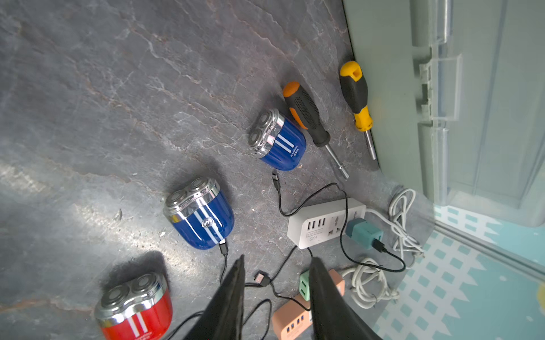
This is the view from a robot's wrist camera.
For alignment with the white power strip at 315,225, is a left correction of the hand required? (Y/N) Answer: N
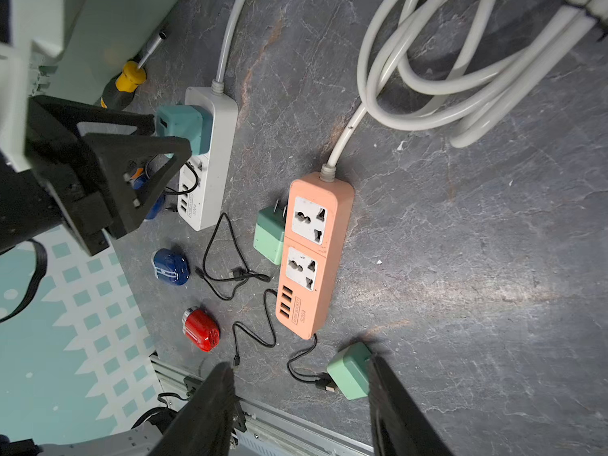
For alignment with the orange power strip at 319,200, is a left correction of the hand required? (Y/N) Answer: N
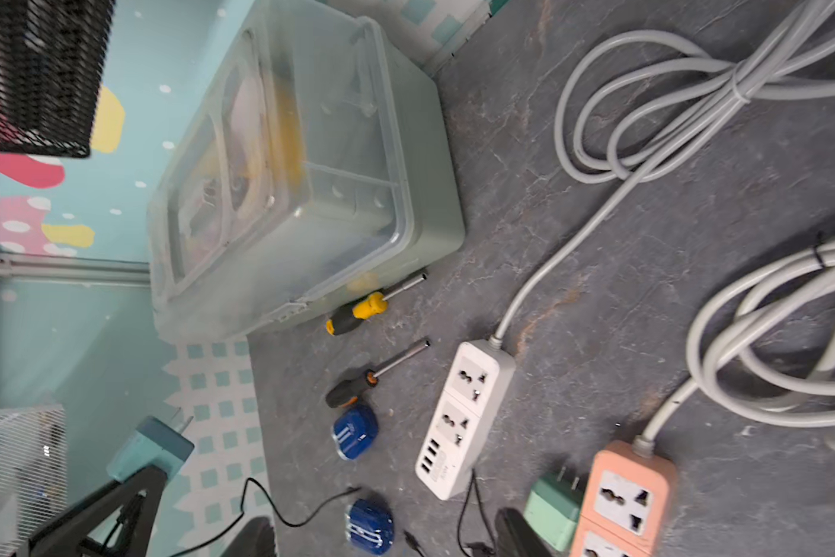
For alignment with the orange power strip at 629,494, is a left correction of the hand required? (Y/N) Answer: N
